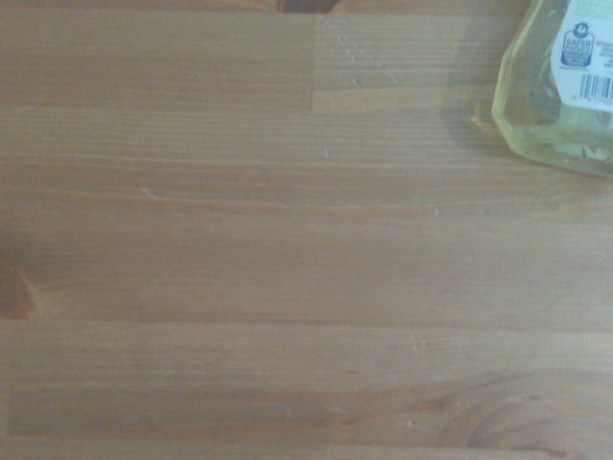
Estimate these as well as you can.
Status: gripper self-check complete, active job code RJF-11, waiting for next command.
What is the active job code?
RJF-11
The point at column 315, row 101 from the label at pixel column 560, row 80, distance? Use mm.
100
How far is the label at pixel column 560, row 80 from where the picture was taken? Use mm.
228
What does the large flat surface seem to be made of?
Wood
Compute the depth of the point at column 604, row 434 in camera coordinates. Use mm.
236
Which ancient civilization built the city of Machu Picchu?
The Inca civilization built Machu Picchu.
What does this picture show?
It shows a scratched surface with visible grain and knots, with part of a clear, yellowish container in the top right corner.
